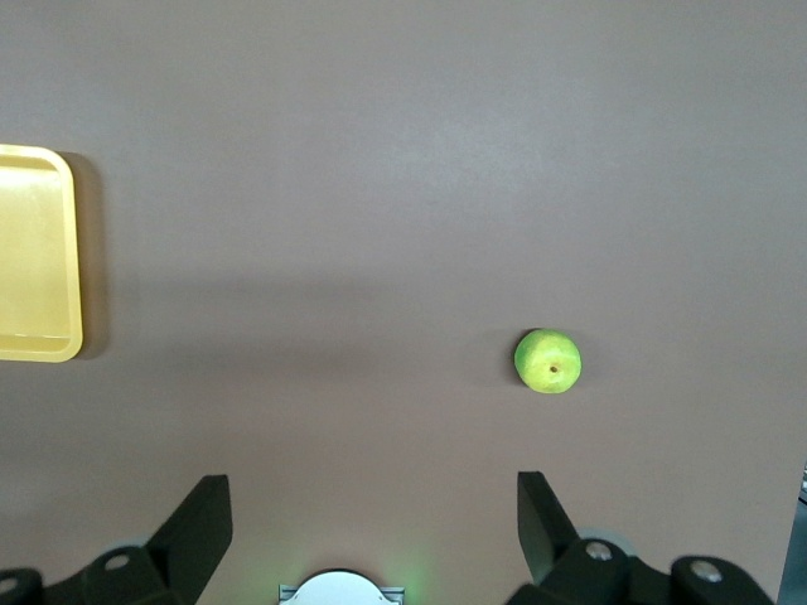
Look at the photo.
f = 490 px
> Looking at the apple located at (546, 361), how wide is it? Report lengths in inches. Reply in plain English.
Edge to edge, the apple located at (546, 361) spans 3.3 in.
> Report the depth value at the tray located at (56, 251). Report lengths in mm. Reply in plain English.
The tray located at (56, 251) is at a depth of 617 mm.
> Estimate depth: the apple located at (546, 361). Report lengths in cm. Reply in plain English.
From where the picture was taken, the apple located at (546, 361) is about 60.6 cm away.
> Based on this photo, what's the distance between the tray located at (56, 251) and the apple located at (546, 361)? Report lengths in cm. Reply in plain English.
Going straight from the tray located at (56, 251) to the apple located at (546, 361) covers 63.7 cm.
